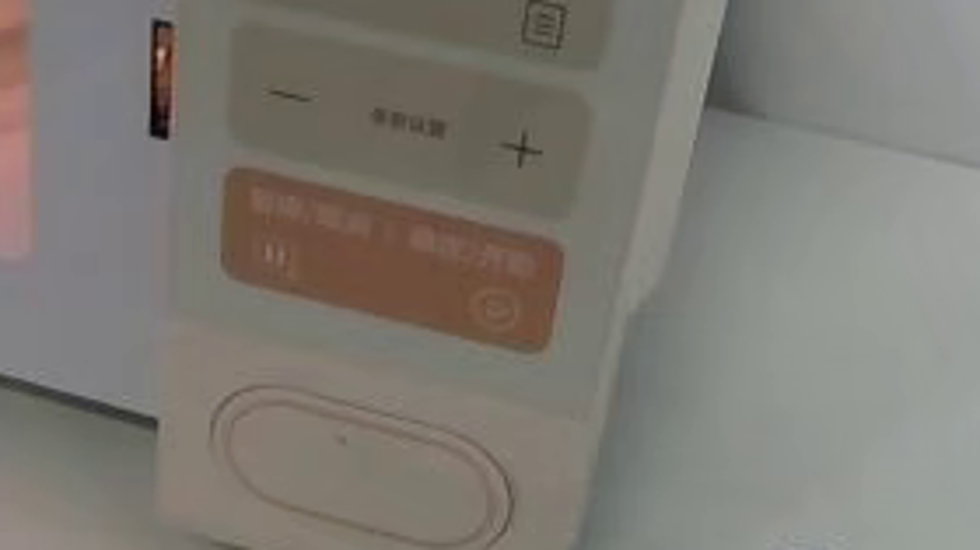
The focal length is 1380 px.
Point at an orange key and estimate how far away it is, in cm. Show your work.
Location: (390, 264)
Edges: (222, 220), (559, 301)
Size in the image = √((559 - 222)² + (301 - 220)²) = 347 px
Real size ≈ 6.0 cm
Depth = focal length · real size / size in the image = 1380 · 6.0 / 347 = 23.9 cm
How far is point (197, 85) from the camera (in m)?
0.230
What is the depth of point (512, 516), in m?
0.253
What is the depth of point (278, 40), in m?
0.222
